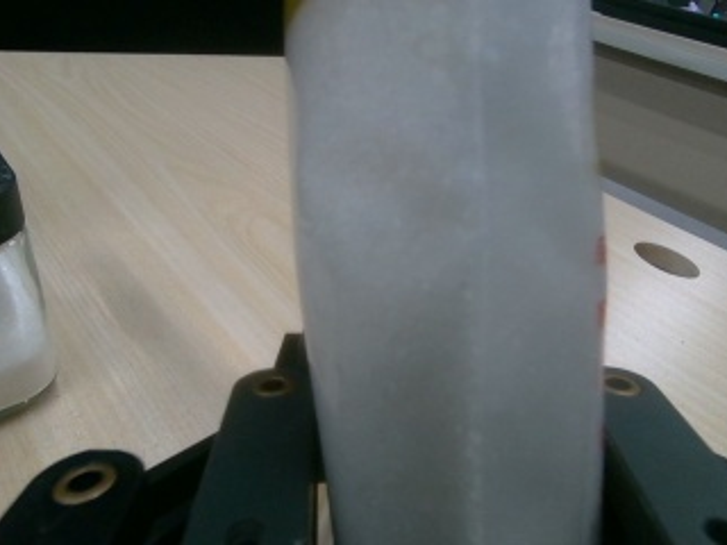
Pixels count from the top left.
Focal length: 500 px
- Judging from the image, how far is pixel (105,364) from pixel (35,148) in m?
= 0.222
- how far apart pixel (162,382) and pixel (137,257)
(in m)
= 0.091
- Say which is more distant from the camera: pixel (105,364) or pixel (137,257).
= pixel (137,257)
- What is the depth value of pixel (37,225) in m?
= 0.271
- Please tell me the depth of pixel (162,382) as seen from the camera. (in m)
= 0.201
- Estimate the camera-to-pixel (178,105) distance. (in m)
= 0.456
